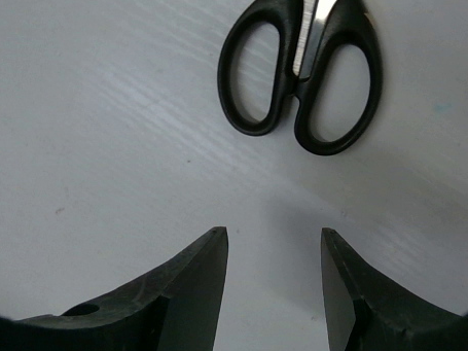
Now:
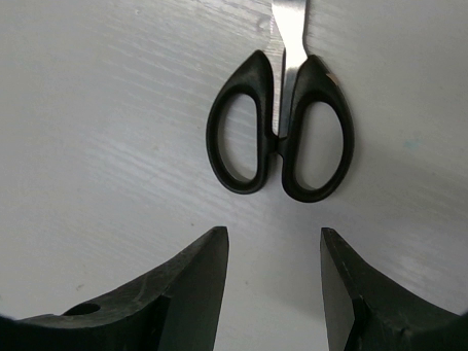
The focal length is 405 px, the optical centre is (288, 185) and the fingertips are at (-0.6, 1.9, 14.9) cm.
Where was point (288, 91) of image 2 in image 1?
[318, 26]
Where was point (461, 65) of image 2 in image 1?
out of view
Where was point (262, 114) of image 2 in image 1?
[285, 48]
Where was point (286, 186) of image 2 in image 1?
[298, 135]
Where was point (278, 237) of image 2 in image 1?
[280, 189]
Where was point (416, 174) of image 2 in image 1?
[439, 142]
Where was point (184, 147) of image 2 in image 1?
[192, 74]
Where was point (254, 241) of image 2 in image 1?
[253, 188]
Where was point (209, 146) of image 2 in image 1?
[220, 78]
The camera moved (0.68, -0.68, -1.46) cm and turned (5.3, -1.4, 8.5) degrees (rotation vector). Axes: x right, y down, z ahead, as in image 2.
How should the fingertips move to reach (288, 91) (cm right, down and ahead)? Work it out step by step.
In image 1: (318, 26)
Lens distortion: small
With the camera's turn undone = (318, 26) rotated by (-5.3, 1.4, -8.5) degrees = (306, 64)
Disparity in y = 64 - 91 = -27 px
Pixels from centre = 64 - 185 = -121 px
Depth = (focal length * move down - pixels from centre * move ahead) / disparity = (405 * (-0.68) - (-121) * (-1.46)) / (-27) = (-275.4 - 176.66) / (-27) = -452.06 / (-27) = 16.7 cm
Right of the camera = (x - centre x) * depth / focal length = (288 - 288) * 16.7 / 405 = 0.0 cm
Down from the camera = (y - centre y) * depth / focal length = (91 - 185) * 16.7 / 405 = -3.9 cm
Offset = (right, down, depth) - fingertips = (0.0, -3.9, 16.7) - (-0.6, 1.9, 14.9) = (0.6, -5.8, 1.8) cm
If I closed now, would that point be between the fingertips? no
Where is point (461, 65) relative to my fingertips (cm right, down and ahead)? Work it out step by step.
In image 1: out of view, so can't triangulate
Estimated depth: about 15.8 cm
Right of the camera = (x - centre x) * depth / focal length = (461 - 288) * 15.8 / 405 = 6.7 cm
Down from the camera = (y - centre y) * depth / focal length = (65 - 185) * 15.8 / 405 = -4.7 cm
Offset = (right, down, depth) - fingertips = (6.7, -4.7, 15.8) - (-0.6, 1.9, 14.9) = (7.3, -6.6, 0.9) cm
If I closed now, would that point be between the fingertips? no
